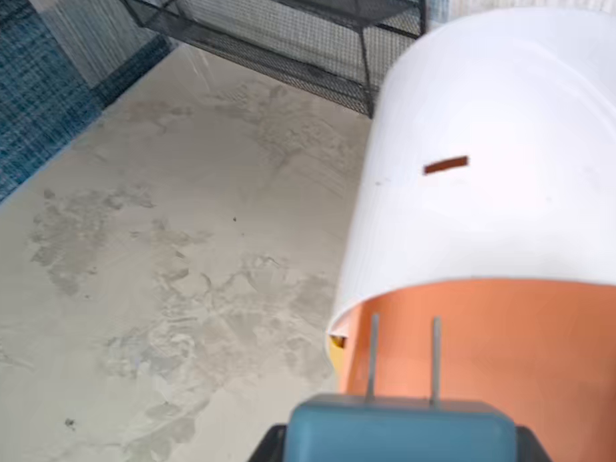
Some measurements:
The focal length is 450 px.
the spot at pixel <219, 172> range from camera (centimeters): 55.6
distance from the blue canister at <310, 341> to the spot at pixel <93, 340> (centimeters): blue canister not found
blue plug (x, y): <397, 460>
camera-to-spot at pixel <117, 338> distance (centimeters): 47.6
